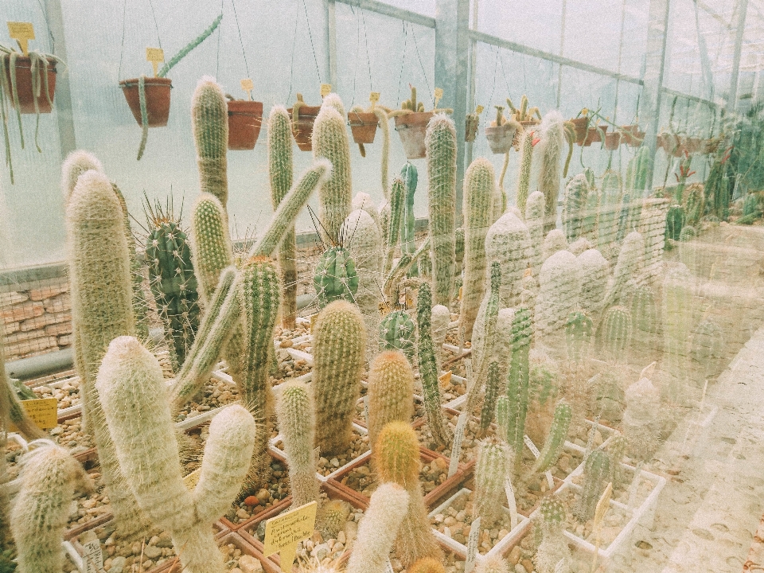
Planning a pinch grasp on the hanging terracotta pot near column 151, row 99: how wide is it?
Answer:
around 0.4 ft
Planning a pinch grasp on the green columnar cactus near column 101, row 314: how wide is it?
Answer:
around 0.3 ft
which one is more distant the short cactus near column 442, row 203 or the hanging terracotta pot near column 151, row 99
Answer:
the short cactus
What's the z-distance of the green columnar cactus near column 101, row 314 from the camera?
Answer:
around 3.4 ft
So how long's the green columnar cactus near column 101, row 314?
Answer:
around 2.0 ft
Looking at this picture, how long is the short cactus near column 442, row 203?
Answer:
around 1.8 ft
